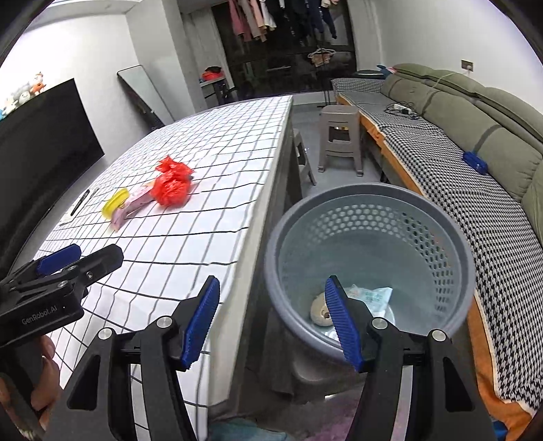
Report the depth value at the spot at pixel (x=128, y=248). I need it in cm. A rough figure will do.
27cm
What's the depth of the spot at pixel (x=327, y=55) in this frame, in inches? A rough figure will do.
93in
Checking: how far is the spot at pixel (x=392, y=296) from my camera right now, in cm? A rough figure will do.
37cm
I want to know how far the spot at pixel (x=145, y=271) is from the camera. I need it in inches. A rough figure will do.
9in
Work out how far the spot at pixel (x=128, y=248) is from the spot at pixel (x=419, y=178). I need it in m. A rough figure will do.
1.02m
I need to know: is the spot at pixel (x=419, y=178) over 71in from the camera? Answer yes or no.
no
